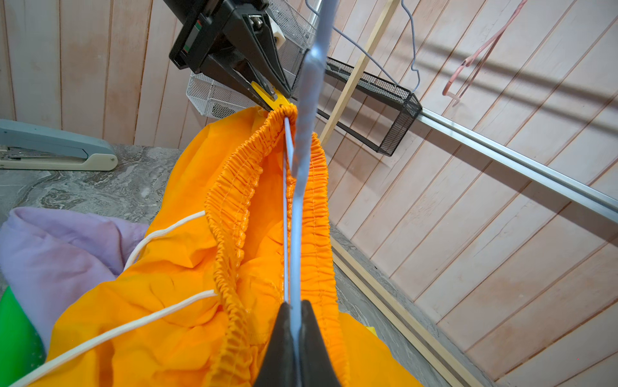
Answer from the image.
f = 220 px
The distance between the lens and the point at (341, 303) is 43.7 centimetres.
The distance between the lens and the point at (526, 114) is 45.1 centimetres.
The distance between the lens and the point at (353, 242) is 69.4 centimetres.
